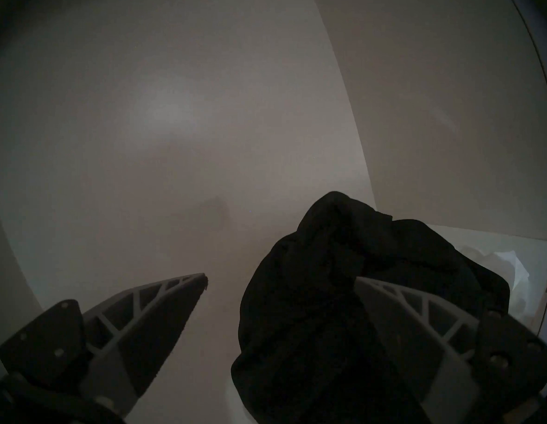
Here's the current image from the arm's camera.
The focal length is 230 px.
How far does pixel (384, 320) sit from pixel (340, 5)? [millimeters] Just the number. 790
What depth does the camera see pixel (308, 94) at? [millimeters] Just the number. 614
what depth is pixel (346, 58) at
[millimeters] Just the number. 613
